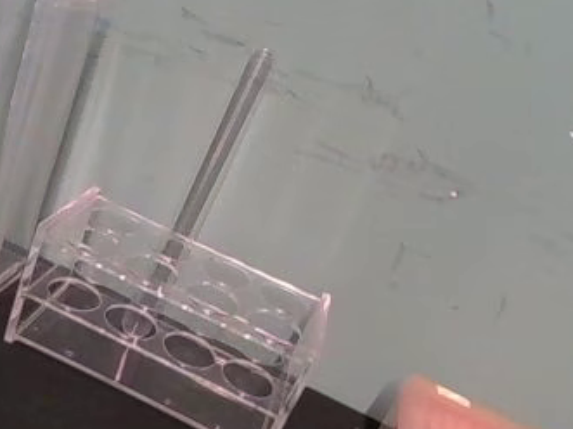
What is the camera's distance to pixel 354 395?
0.432m

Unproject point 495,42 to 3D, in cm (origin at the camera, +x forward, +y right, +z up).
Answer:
(35.9, 10.1, 8.4)

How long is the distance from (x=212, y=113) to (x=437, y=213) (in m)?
0.137

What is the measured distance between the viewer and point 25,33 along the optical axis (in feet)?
1.290

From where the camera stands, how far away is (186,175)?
40.7 cm

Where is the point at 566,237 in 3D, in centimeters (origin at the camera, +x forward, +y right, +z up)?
(38.3, 14.5, -1.3)

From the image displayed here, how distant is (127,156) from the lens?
41.0 centimetres

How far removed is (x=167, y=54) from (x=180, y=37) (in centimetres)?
1.3

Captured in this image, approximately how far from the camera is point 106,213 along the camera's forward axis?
40.3cm

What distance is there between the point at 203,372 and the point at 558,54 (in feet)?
0.801

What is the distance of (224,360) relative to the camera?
40.0 centimetres

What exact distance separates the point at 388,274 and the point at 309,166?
3.05 inches

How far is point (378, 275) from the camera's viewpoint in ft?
1.335

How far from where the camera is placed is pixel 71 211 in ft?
1.184

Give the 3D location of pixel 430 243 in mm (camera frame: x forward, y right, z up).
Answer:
(396, 78, -16)

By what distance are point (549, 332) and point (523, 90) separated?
0.135 metres

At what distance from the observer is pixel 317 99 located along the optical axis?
381mm

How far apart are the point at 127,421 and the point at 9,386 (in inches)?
2.44
